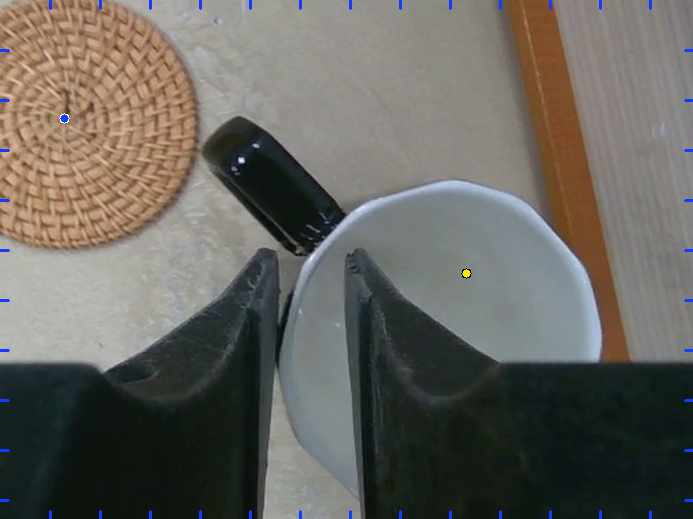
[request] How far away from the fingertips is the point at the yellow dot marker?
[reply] around 0.06 meters
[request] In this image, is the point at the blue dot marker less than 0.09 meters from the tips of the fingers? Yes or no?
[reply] no
